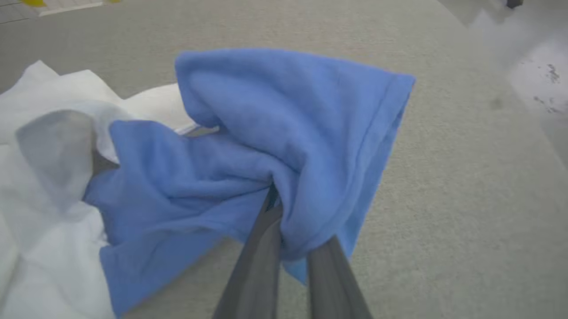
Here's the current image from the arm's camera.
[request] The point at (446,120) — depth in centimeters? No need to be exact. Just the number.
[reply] 22
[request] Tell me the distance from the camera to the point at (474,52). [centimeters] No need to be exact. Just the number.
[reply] 27
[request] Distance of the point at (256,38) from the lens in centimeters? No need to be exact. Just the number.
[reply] 26
